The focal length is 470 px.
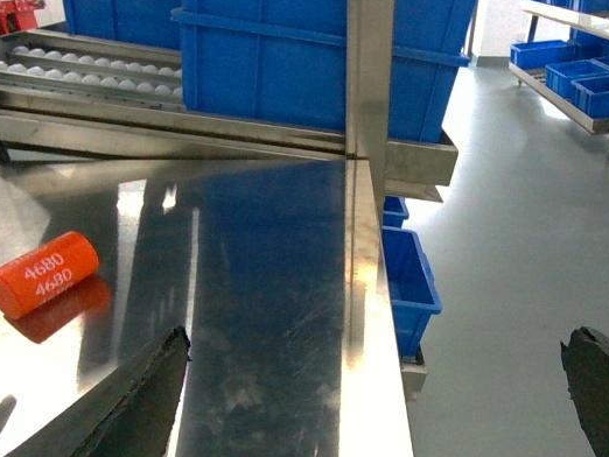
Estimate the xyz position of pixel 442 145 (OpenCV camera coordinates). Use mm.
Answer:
(243, -146, 810)

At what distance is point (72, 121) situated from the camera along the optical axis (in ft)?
2.535

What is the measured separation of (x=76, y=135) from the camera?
770mm

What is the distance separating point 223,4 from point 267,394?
62.6 cm

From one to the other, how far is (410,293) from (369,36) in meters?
0.767

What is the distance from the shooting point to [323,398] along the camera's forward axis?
34.1cm

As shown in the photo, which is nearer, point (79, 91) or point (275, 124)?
point (275, 124)

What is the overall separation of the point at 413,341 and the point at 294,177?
59.1 cm

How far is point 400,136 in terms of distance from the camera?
0.817 meters

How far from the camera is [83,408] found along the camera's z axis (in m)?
0.079

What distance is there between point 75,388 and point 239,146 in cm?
49.2

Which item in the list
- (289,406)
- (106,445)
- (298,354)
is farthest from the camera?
(298,354)

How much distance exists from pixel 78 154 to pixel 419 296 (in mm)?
822

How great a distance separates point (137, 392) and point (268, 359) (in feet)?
0.996

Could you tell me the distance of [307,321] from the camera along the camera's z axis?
16.40 inches

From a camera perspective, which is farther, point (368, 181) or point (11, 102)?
point (11, 102)

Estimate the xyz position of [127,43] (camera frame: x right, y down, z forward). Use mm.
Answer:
(-439, -461, 1195)

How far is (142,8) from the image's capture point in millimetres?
1178

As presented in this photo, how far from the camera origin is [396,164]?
2.654 ft

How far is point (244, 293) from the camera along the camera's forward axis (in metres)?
0.456

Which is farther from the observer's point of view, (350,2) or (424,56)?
(424,56)

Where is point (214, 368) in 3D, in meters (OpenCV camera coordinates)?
(-0.071, 0.111, 0.370)

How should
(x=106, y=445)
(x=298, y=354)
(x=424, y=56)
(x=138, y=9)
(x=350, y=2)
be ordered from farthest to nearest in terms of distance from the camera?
(x=138, y=9), (x=424, y=56), (x=350, y=2), (x=298, y=354), (x=106, y=445)
